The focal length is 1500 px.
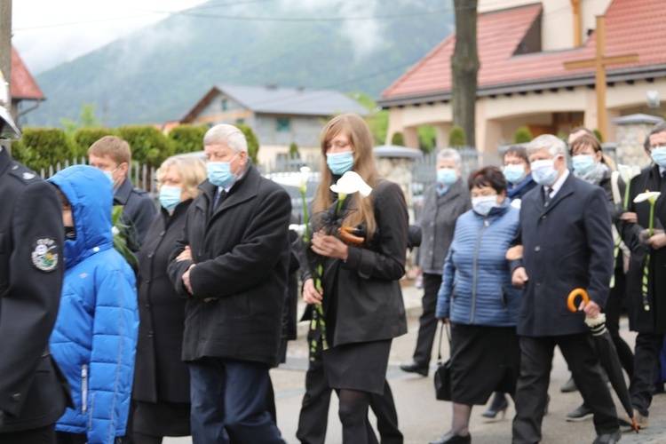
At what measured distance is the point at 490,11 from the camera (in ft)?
169

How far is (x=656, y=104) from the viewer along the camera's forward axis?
32767 mm

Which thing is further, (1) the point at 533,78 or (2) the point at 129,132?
(1) the point at 533,78

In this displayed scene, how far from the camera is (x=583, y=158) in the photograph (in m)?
11.7

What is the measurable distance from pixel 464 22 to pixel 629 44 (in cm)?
1214

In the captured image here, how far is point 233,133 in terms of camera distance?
842 centimetres

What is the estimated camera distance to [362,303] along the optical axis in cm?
827

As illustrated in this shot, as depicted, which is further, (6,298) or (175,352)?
(175,352)

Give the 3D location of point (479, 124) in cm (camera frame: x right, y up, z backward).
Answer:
(474, 313, -4823)

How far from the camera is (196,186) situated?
913cm

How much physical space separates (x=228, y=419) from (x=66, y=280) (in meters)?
1.46

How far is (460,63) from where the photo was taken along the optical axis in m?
33.2

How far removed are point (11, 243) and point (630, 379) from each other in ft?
25.2

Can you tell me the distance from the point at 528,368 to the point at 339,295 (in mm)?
1734

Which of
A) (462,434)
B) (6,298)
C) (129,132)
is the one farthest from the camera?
(129,132)

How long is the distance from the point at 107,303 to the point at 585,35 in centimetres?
4140

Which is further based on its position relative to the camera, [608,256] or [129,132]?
[129,132]

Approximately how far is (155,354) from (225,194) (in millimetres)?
1050

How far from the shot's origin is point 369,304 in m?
8.28

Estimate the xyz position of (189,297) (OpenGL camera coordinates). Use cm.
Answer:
(-78, -41, -816)

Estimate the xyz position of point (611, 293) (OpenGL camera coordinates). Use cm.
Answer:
(221, -57, -1186)

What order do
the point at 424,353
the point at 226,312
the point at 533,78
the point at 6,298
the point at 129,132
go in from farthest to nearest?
the point at 533,78
the point at 129,132
the point at 424,353
the point at 226,312
the point at 6,298

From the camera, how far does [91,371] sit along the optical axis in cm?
664
